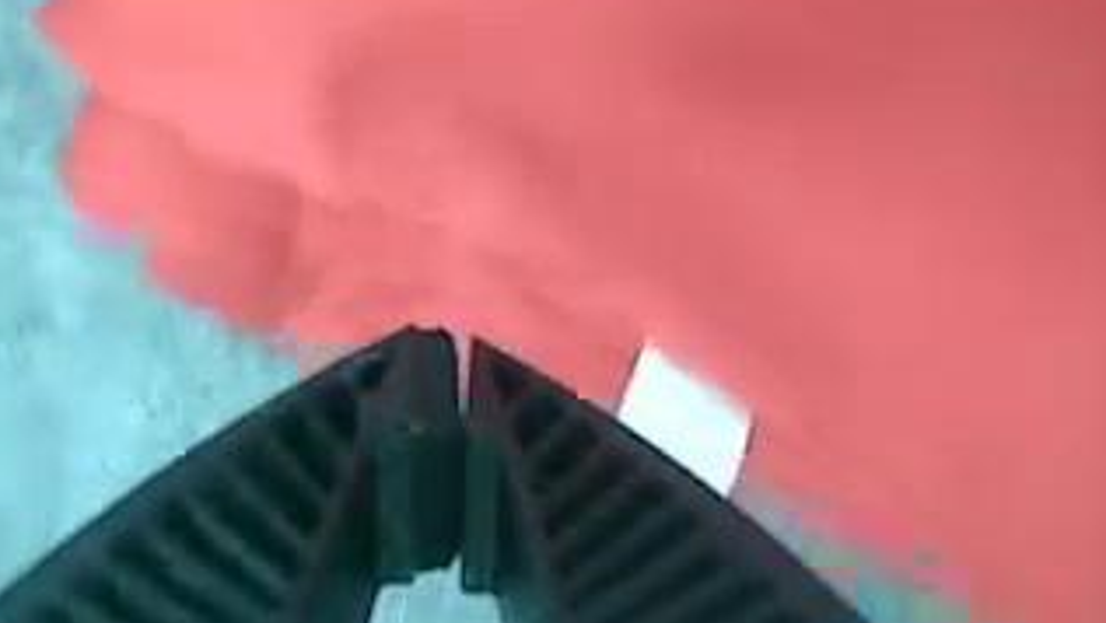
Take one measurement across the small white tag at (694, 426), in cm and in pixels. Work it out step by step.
Real size: about 1.7 cm
Edges: (632, 385), (743, 458)
Size in the image = sqrt((743 - 632)^2 + (458 - 385)^2) = 133 px
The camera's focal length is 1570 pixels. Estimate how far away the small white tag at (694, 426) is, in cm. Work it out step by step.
Distance = focal length * real size / size in the image = 1570 * 1.7 / 133 = 20.1 cm
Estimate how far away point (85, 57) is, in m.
0.180
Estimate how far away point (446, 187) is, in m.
0.189
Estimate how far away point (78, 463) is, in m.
0.199
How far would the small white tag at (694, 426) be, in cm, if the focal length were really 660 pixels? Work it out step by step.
Distance = focal length * real size / size in the image = 660 * 1.7 / 133 = 8.4 cm
